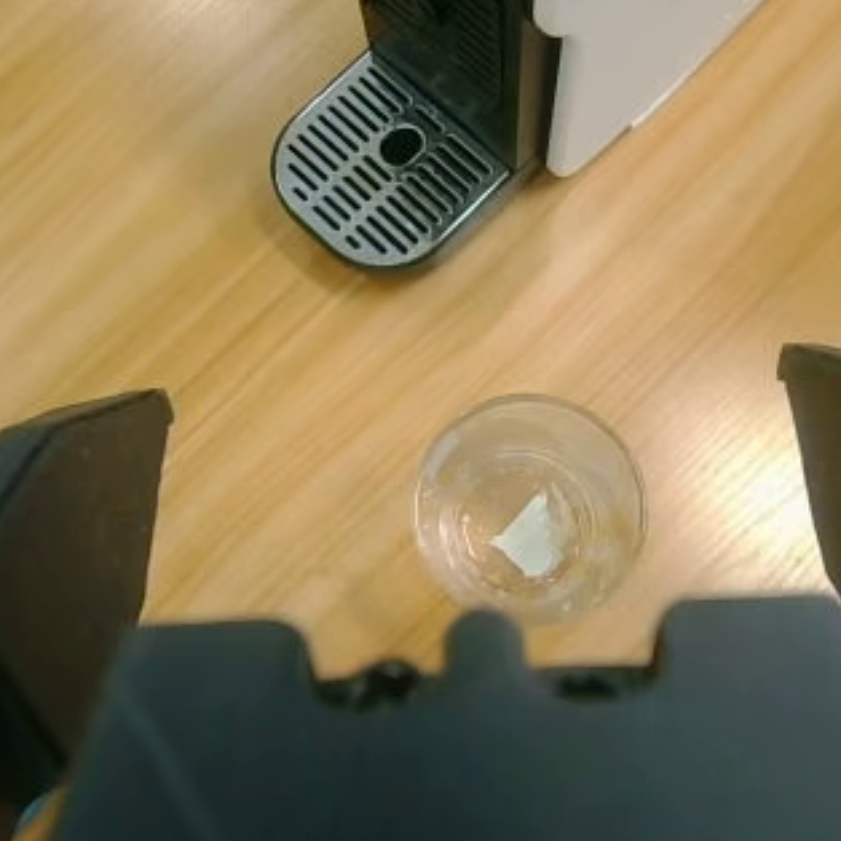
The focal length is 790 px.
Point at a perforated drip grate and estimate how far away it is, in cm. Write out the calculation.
Pixel: (381, 170)
Opposite edges: (308, 105), (451, 238)
Size in pixels = √((451 − 308)² + (238 − 105)²) = 195 px
Actual size ≈ 8.3 cm
Depth = focal length × actual size / size in pixels = 790 × 8.3 / 195 = 33.6 cm
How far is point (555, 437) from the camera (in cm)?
32.8
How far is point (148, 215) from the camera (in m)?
0.351
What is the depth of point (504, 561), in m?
0.320
